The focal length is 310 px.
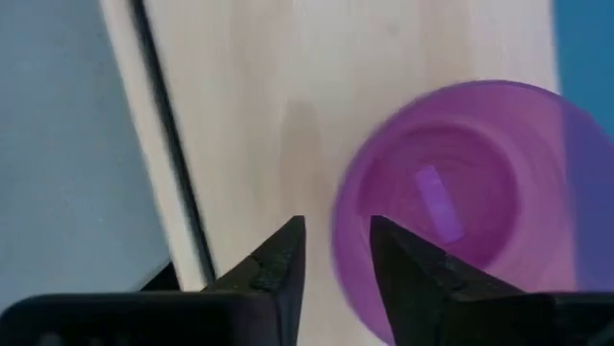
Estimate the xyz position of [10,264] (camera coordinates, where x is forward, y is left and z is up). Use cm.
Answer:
(112.9, 109.9, -32.5)

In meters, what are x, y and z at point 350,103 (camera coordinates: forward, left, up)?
(0.169, -0.022, 0.039)

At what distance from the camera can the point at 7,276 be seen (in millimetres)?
1138

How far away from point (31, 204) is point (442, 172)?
1418 mm

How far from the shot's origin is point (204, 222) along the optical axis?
0.596ft

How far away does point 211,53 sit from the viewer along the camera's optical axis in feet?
0.548

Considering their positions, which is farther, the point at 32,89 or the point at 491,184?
the point at 32,89

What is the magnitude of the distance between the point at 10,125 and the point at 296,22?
4.441 feet

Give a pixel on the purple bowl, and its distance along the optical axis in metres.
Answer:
(460, 201), 0.168 metres

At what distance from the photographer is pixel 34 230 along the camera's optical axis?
110.7 cm

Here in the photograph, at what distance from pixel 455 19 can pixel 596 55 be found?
4.06 inches

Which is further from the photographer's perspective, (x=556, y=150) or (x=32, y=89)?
(x=32, y=89)

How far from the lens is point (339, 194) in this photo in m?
0.176

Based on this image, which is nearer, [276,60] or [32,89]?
[276,60]

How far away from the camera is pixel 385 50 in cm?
16.5

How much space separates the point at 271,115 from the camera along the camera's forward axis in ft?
0.561

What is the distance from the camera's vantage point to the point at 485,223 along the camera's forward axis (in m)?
0.169

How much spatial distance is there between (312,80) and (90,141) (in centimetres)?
115.2
